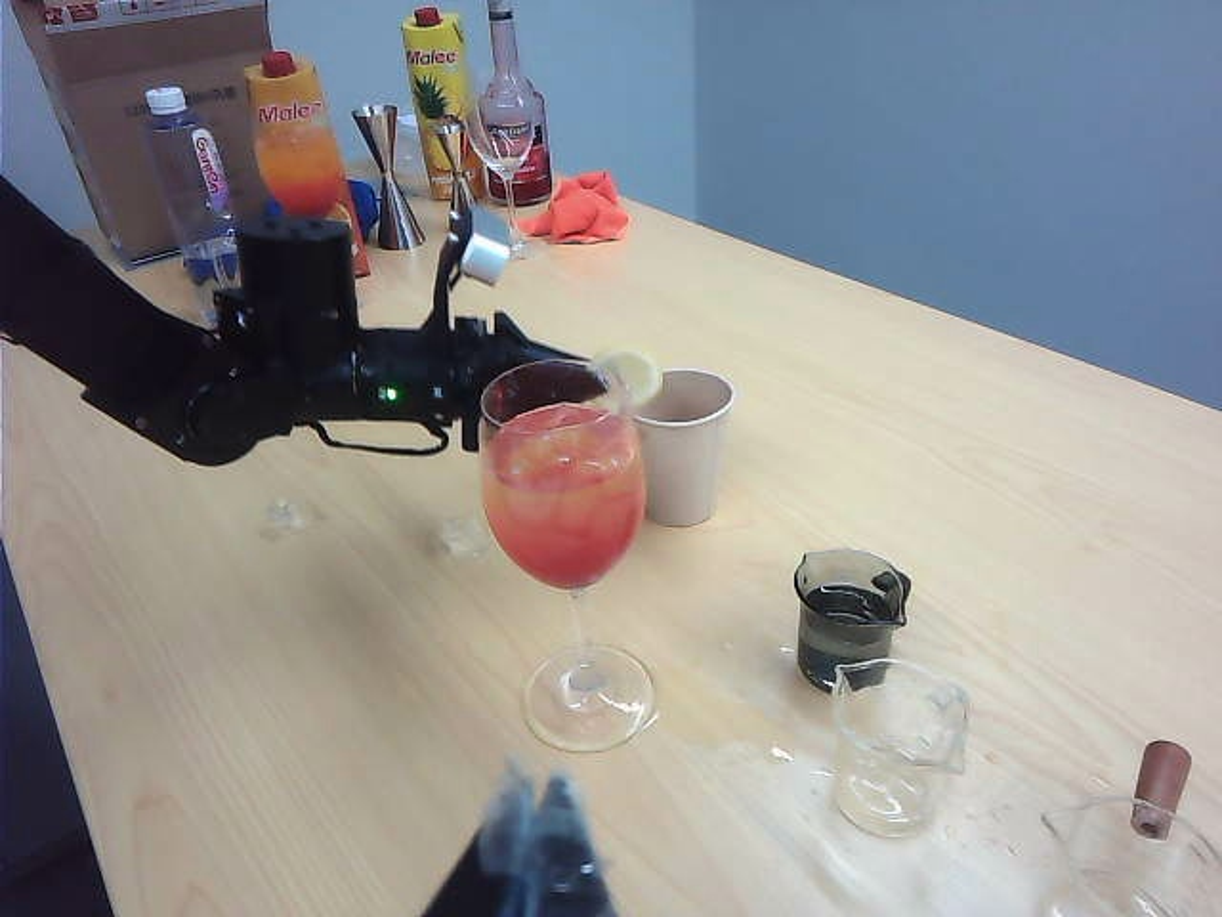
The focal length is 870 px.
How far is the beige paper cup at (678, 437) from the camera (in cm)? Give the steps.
True size ~ 11.2 cm
Edges: (664, 524), (691, 368)
Size in the image = sqrt((691 - 664)**2 + (524 - 368)**2) = 158 px
Depth = focal length * true size / size in the image = 870 * 11.2 / 158 = 61.7 cm
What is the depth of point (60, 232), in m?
0.387
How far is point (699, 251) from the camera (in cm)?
103.7
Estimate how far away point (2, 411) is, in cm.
81.5
